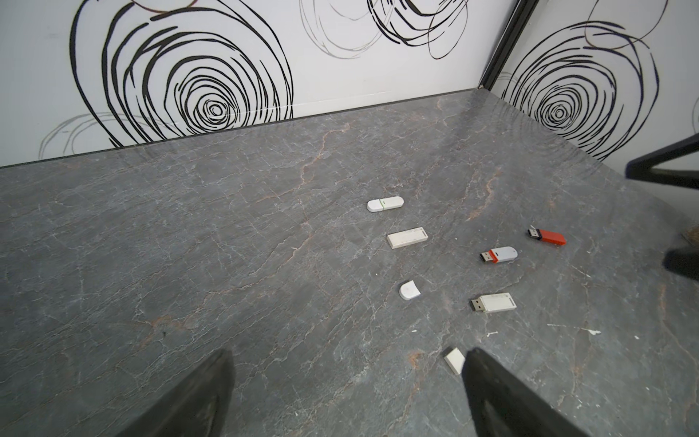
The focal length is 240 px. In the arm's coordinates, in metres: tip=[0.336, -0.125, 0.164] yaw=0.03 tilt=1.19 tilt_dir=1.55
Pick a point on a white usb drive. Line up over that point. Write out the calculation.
White usb drive: pixel (377, 205)
Going straight down, the gripper lands at: (323, 409)
Offset right in the image ≈ 0.065 m
Offset up in the image ≈ 0.231 m
Image right, in the arm's axes = (cos(yaw), sin(yaw)) = (cos(0.03), sin(0.03)) = (1.000, 0.030)
Image up, in the arm's axes = (-sin(yaw), cos(yaw)) = (-0.030, 1.000)
Move = offset right × image right + offset up × image up = 0.065 × (1.000, 0.030) + 0.231 × (-0.030, 1.000) = (0.058, 0.233) m
Target = tip + move = (0.336, -0.125) + (0.058, 0.233) = (0.394, 0.108) m
Length of the move = √(0.058² + 0.233²) = 0.240 m
Lined up before the move (within 0.02 m)? 0.240 ≥ 0.02, so no
